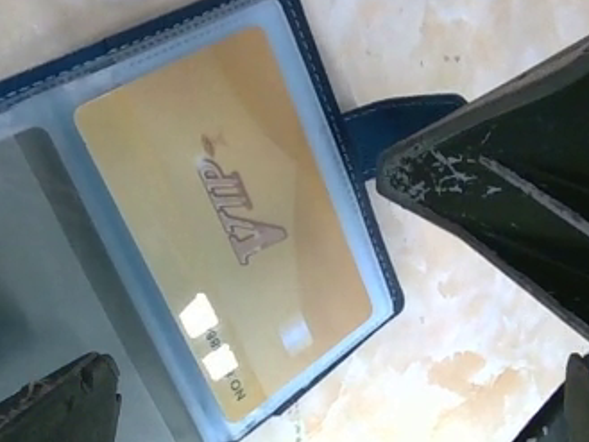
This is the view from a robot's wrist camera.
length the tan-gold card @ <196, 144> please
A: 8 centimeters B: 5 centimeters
A
